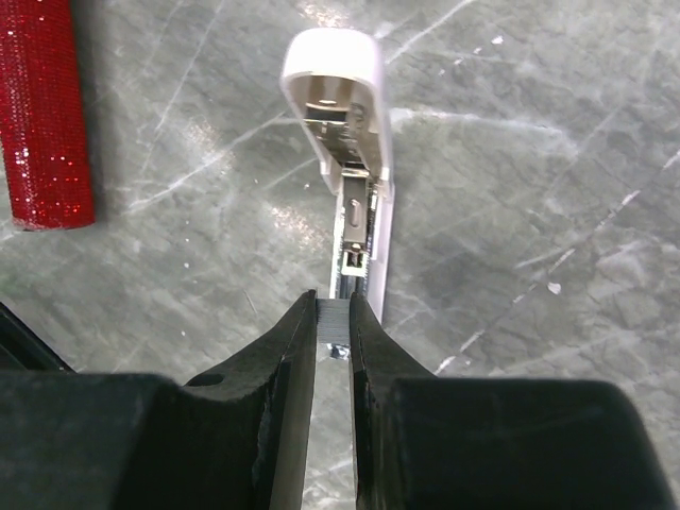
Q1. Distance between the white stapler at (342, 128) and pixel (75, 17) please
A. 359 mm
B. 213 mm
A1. B

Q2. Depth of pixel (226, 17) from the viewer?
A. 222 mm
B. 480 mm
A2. A

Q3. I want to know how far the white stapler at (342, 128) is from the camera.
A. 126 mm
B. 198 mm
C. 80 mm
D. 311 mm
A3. A

